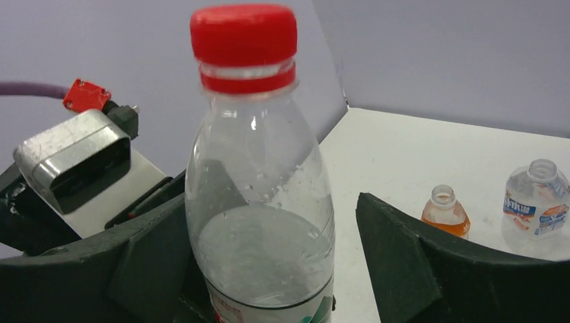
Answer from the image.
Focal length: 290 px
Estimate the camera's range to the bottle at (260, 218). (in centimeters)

10.2cm.

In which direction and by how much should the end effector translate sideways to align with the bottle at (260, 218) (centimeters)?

Left by 0.5cm.

